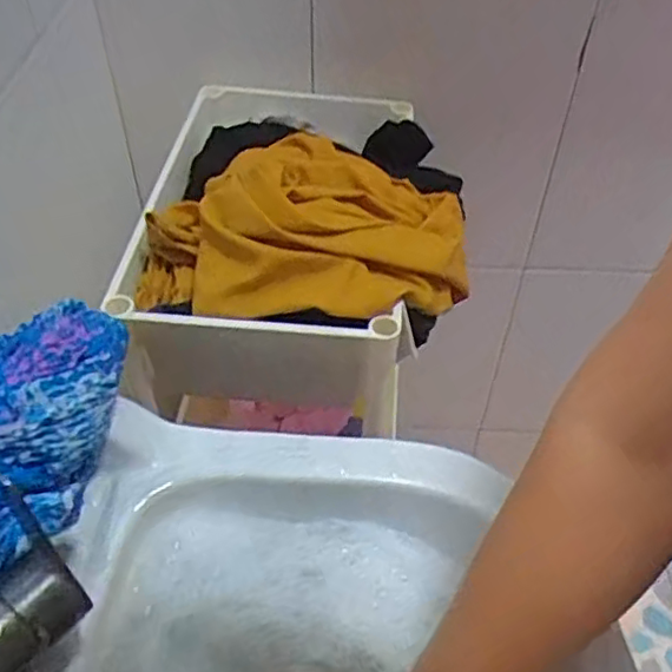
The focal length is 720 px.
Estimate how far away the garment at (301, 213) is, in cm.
55.0
